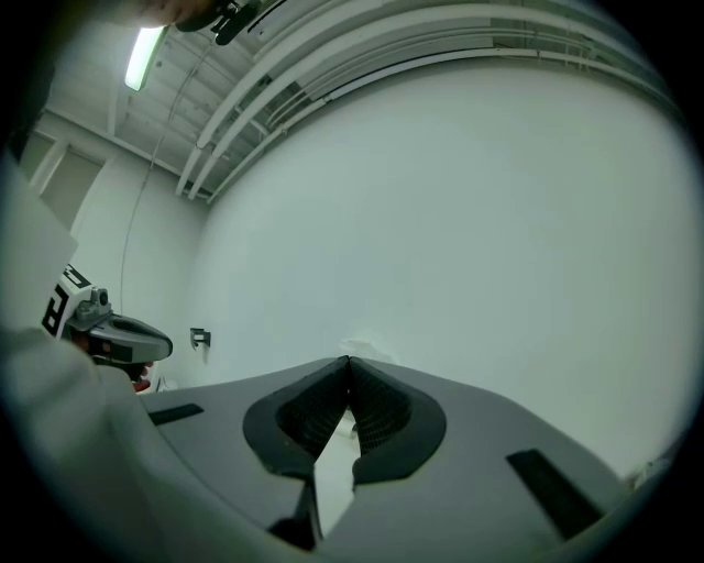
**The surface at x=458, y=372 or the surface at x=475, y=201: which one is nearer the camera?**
the surface at x=458, y=372

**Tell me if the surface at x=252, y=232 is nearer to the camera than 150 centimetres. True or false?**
true

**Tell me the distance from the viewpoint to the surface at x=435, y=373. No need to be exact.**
29 centimetres

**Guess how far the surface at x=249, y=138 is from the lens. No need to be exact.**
118 centimetres

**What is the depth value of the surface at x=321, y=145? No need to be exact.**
69 centimetres

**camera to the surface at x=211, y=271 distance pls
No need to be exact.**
102 centimetres

